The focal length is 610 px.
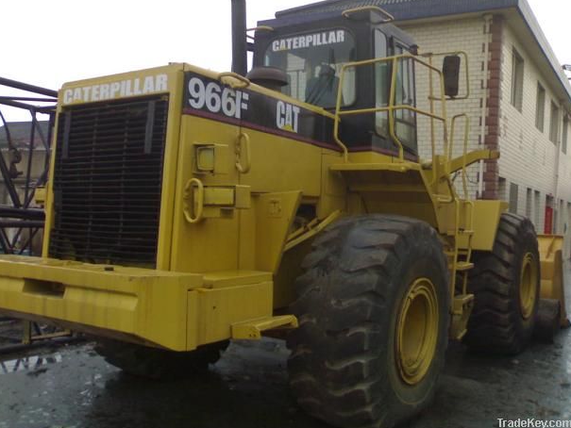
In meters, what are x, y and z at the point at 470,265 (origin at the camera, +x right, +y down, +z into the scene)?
(1.73, 0.48, 5.76)

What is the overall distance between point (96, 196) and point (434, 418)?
9.43ft

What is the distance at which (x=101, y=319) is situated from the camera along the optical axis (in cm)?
331

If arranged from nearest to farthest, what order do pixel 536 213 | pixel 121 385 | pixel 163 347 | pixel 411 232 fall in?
pixel 163 347 → pixel 411 232 → pixel 121 385 → pixel 536 213

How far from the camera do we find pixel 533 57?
1479 cm

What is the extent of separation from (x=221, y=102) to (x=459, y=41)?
9.49 m

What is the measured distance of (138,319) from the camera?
10.4 feet

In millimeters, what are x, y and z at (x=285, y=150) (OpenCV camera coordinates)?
(0, -464, 4481)

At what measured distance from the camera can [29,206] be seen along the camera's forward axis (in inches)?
281

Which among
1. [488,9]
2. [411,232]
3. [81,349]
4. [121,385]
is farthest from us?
[488,9]

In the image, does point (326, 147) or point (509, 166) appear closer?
point (326, 147)

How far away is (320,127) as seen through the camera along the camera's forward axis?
4.83 meters

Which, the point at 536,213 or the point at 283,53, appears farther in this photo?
the point at 536,213

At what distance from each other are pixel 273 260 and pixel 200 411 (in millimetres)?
1364

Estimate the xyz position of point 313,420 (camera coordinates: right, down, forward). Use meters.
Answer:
(0.20, 1.47, 4.35)

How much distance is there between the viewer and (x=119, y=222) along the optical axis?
13.1 ft

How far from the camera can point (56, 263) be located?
384cm

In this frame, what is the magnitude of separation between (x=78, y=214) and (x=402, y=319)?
2.32 meters

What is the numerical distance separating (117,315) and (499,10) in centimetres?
1063

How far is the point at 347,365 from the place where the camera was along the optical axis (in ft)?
12.1

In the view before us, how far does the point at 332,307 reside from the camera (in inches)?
147

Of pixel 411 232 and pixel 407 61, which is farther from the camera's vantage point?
pixel 407 61

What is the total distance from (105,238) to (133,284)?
982 millimetres
